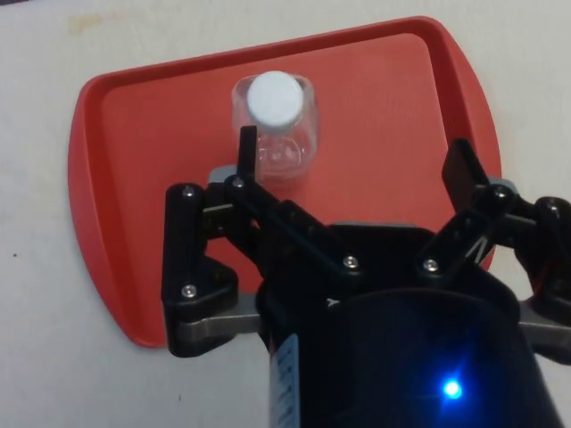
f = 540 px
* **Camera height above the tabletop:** 52.7 cm
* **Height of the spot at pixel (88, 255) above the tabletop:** 2.6 cm
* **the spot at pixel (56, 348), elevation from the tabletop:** 0.0 cm
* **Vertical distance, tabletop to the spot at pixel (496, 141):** 2.6 cm
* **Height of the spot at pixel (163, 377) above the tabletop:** 0.0 cm
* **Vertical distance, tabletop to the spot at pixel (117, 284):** 2.1 cm
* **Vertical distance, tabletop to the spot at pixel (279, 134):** 20.5 cm
